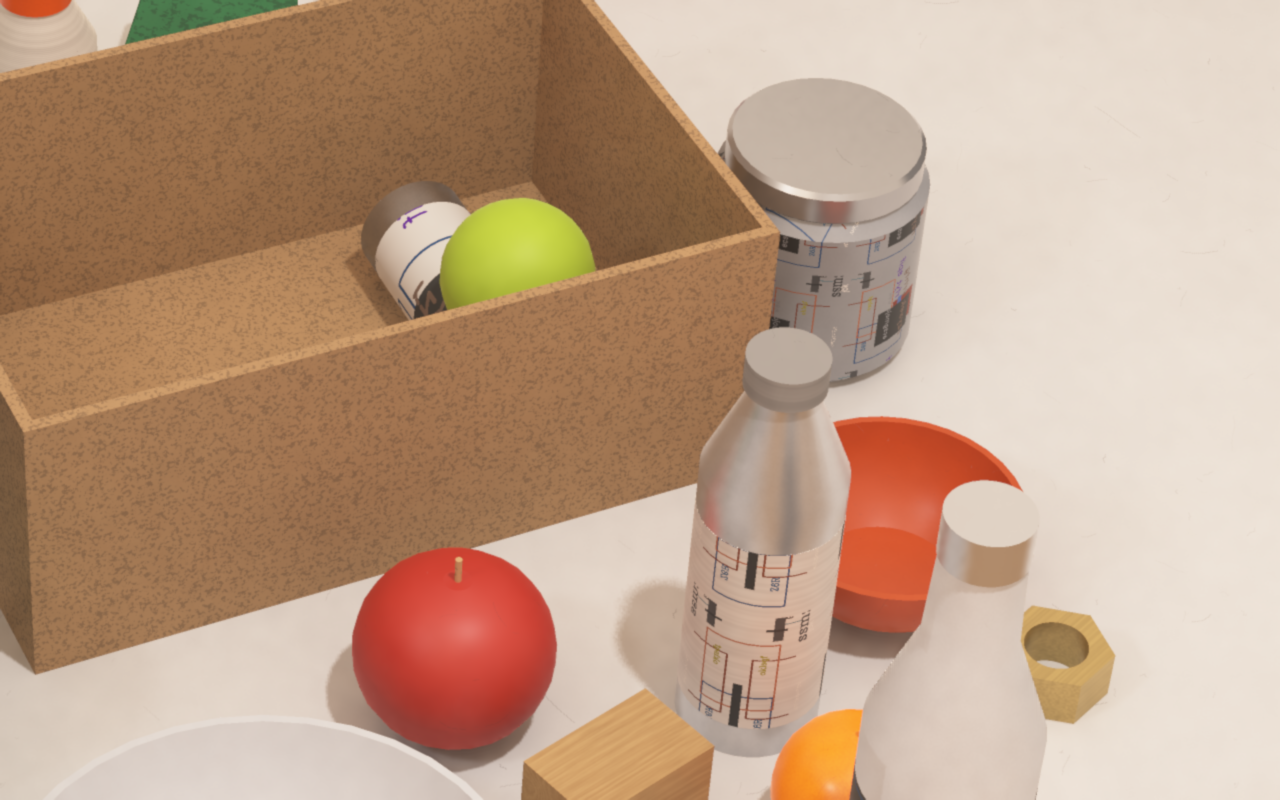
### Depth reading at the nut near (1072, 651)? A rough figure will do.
1.5 m

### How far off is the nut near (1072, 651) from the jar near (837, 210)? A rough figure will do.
0.2 m

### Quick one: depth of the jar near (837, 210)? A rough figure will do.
1.5 m

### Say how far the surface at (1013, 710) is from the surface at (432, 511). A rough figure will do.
0.3 m

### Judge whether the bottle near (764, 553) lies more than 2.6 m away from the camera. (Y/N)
N

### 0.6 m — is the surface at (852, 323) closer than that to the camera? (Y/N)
N

